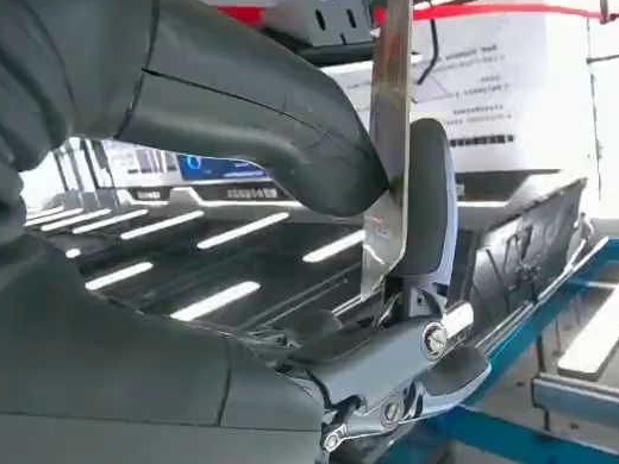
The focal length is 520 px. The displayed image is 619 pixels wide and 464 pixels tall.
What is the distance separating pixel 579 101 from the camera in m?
4.995

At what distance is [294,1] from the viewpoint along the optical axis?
1.200 metres

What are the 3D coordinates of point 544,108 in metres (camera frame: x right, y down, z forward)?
(2.243, -1.181, 4.645)

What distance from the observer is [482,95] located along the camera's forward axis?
5054mm

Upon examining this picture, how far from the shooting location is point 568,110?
4817 mm

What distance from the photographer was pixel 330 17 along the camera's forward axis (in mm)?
1228

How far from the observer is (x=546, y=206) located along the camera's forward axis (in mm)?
2975

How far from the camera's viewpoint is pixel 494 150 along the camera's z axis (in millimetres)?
5132

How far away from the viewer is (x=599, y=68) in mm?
5188

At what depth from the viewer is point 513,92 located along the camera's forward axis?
481.1 cm

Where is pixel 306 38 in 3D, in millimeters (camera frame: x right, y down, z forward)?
(-3, -447, 1196)
